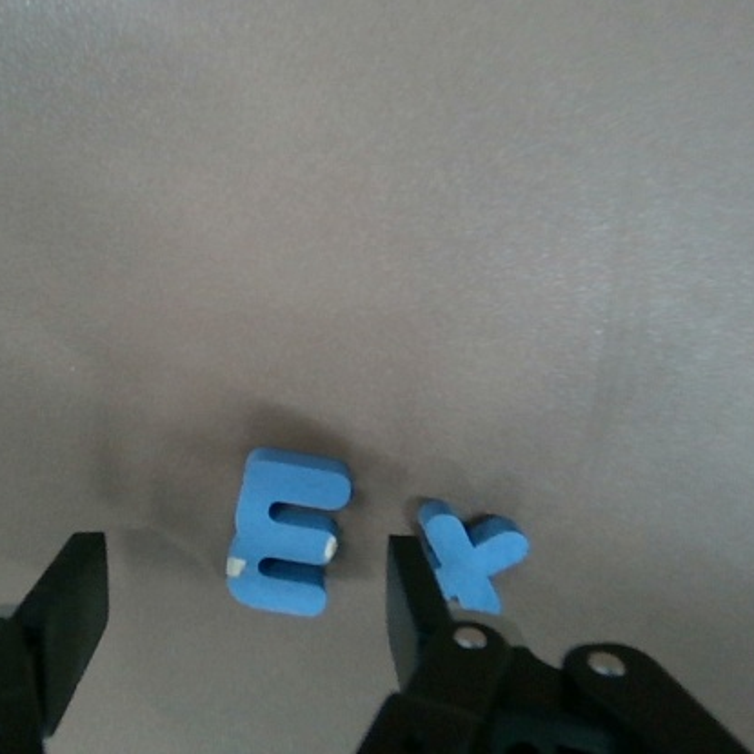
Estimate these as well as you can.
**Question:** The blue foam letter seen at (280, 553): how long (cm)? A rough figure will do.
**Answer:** Around 4 cm

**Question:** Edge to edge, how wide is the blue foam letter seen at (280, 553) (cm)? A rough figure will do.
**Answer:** Around 2 cm

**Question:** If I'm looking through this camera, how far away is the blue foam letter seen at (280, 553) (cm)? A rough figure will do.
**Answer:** Around 16 cm

